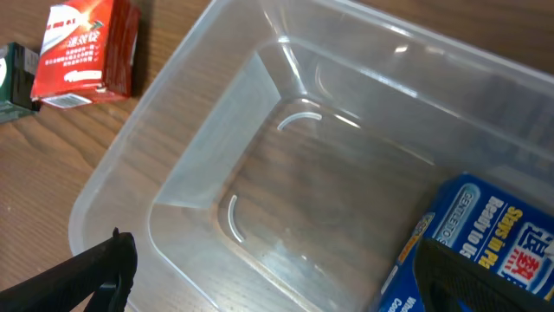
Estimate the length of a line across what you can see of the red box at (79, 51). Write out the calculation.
True size: about 6.9 cm
Opposite edges: (41, 47), (132, 58)
Size in pixels = sqrt((132 - 41)^2 + (58 - 47)^2) = 92 px
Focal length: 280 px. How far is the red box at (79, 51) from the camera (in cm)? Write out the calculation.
Distance = focal length * true size / size in pixels = 280 * 6.9 / 92 = 21.0 cm
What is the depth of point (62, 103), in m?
0.222
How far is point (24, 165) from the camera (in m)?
0.241
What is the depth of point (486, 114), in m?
0.167
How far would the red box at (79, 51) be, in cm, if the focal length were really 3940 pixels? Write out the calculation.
Distance = focal length * true size / size in pixels = 3940 * 6.9 / 92 = 295.5 cm
